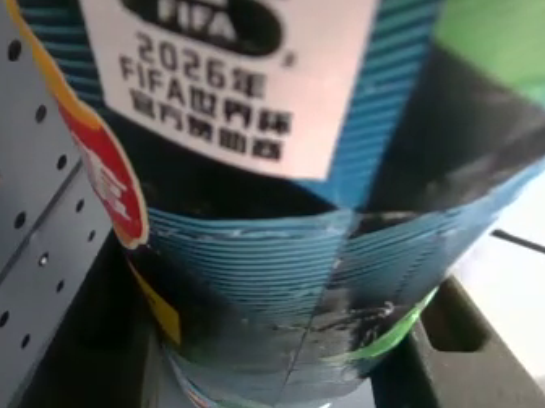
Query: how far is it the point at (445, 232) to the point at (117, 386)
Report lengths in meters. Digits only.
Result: 0.048
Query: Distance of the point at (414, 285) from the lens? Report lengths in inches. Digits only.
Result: 2.6
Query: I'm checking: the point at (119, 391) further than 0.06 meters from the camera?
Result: yep
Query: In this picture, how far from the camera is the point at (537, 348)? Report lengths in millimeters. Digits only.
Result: 215
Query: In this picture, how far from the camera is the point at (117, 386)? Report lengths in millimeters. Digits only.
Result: 72
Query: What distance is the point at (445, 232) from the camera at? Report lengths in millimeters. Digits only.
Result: 56
